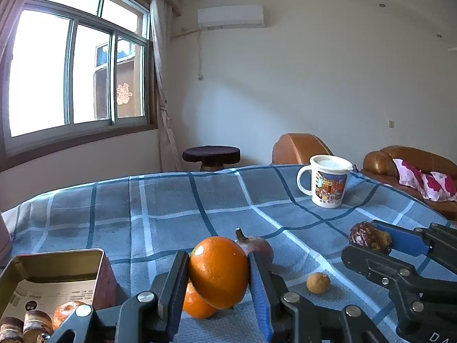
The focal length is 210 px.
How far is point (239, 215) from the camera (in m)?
0.39
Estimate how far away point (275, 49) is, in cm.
193.4
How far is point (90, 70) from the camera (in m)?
1.23
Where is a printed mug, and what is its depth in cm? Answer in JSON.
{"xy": [329, 170], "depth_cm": 37.2}
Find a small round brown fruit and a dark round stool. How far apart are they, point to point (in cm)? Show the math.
Small round brown fruit: at (318, 282), depth: about 19.5 cm
Dark round stool: at (213, 157), depth: about 209.2 cm
Offset in the image plane: about 54.4 cm
Depth offset = 209.2 - 19.5 = 189.7 cm
Total distance = sqrt(offset in the image plane^2 + depth offset^2) = sqrt(54.4^2 + 189.7^2) = 197.3 cm
